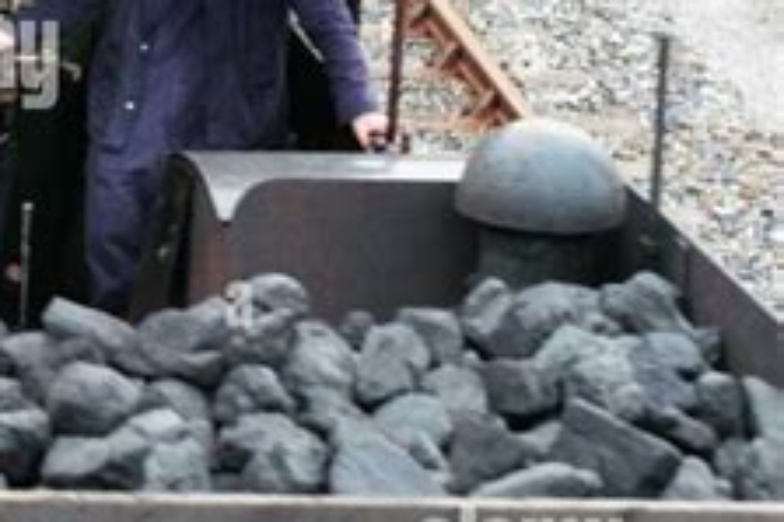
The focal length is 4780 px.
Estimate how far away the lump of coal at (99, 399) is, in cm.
740.6
